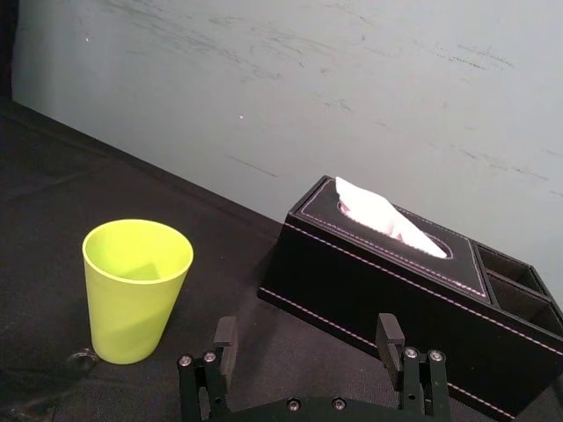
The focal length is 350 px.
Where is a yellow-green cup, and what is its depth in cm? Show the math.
Location: (137, 259)
Endpoints: (134, 220), (148, 355)
Apparent size = √((148 − 134)² + (355 − 220)²) = 136 px
Physical size ≈ 9.2 cm
Depth = focal length × physical size ÷ apparent size = 350 × 9.2 ÷ 136 = 23.7 cm
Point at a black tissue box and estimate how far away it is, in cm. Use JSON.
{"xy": [478, 305], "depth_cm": 25.5}
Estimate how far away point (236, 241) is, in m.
0.39
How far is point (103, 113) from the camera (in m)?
0.81
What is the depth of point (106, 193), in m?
0.40
